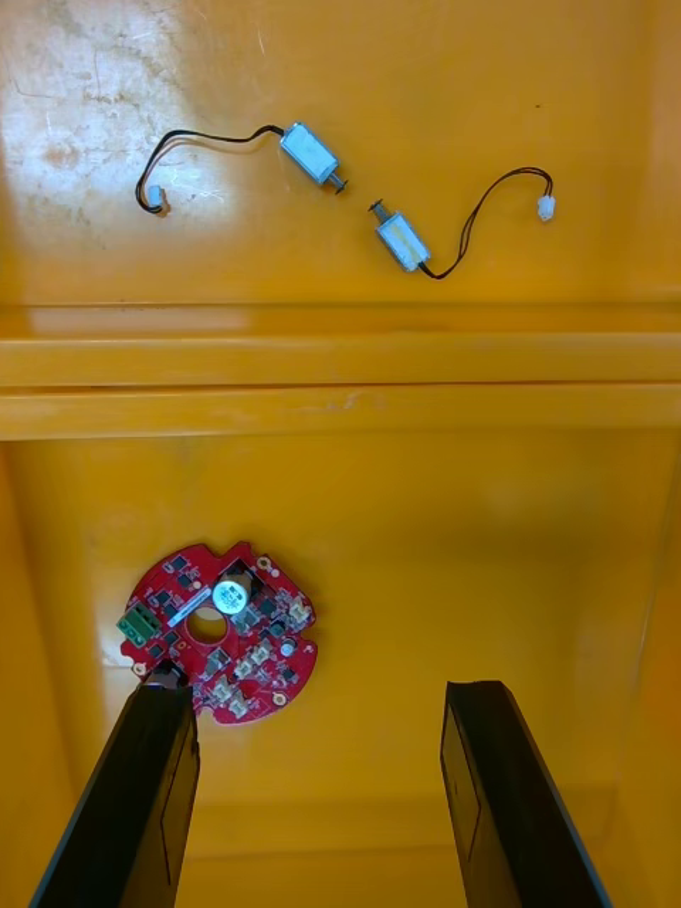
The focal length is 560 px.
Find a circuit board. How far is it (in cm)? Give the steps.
Position in the image: (263, 657)
Endpoints: (143, 578), (306, 681)
Size in the image = sqrt((306 - 143)^2 + (681 - 578)^2) = 193 px
Actual size ≈ 9.1 cm
Distance from the camera = focal length * actual size / size in the image = 560 * 9.1 / 193 = 26.4 cm
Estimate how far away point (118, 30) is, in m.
0.196
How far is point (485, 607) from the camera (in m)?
0.271
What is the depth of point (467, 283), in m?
0.226
